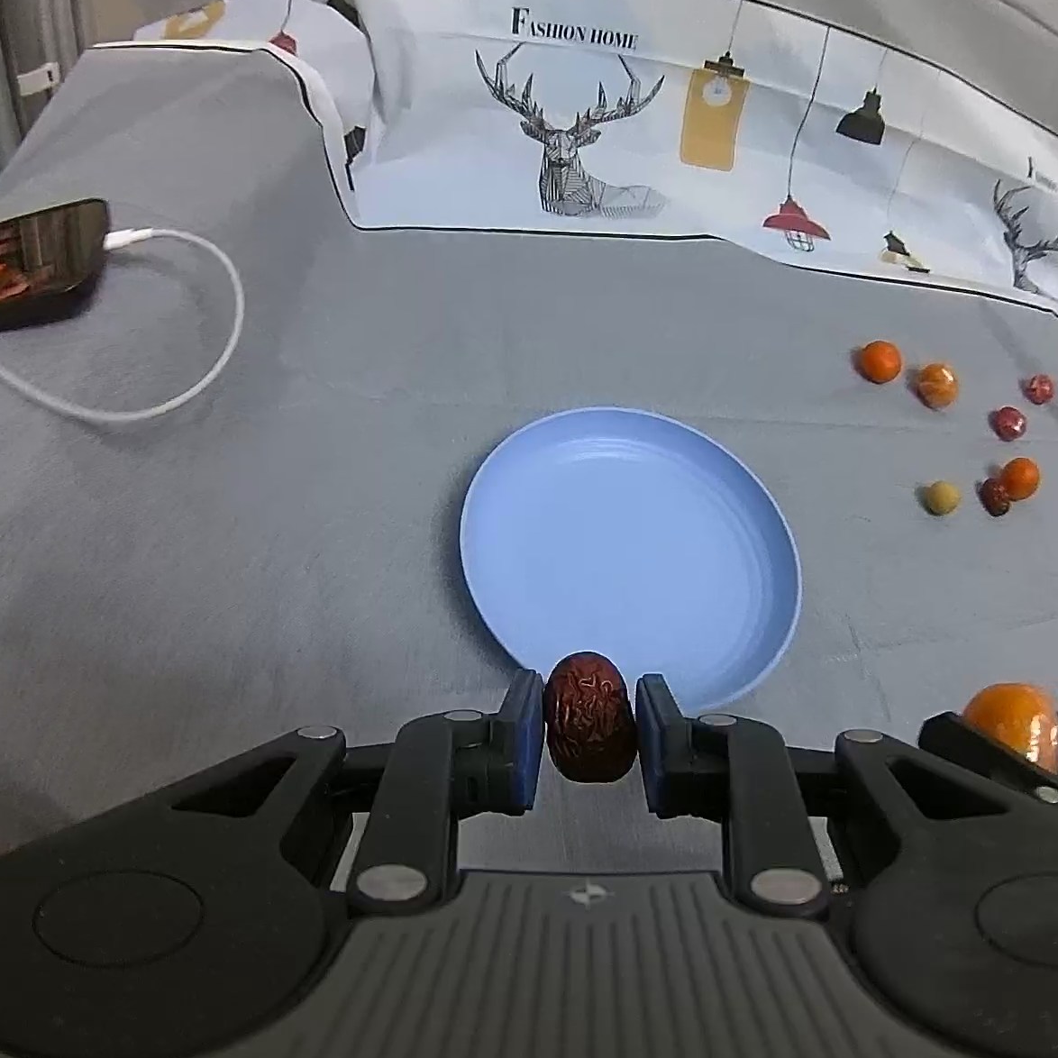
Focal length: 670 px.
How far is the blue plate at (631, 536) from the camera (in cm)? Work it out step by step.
Real size ~ 20.0 cm
Opposite edges: (461, 511), (801, 591)
Apparent size = sqrt((801 - 461)**2 + (591 - 511)**2) = 349 px
Distance = focal length * real size / apparent size = 670 * 20.0 / 349 = 38.4 cm
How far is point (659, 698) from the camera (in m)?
0.12
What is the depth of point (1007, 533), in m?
0.48
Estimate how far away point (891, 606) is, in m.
0.41
